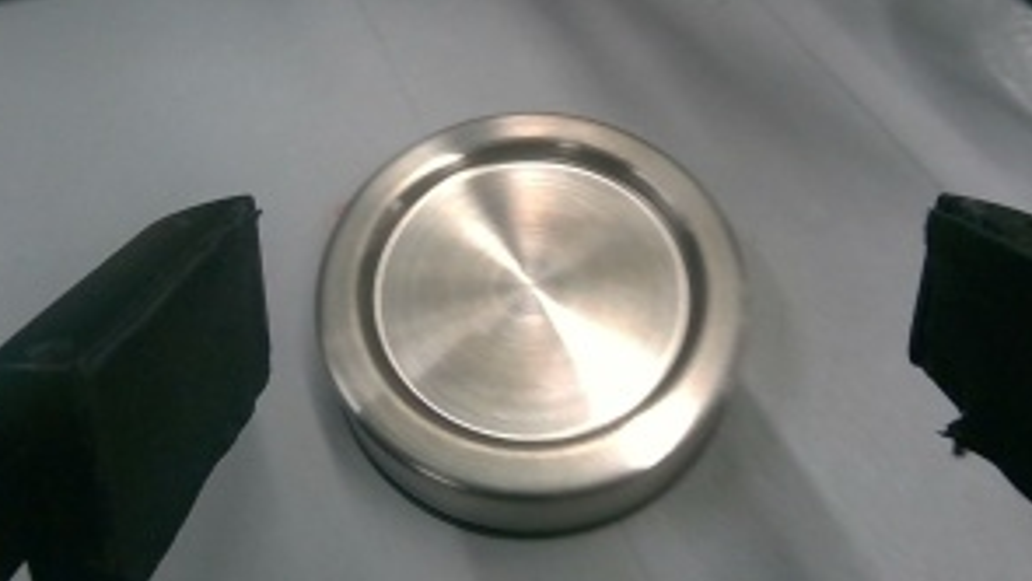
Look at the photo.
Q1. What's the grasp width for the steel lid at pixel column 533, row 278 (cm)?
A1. 6.7

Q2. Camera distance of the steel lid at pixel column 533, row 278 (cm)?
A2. 12.8

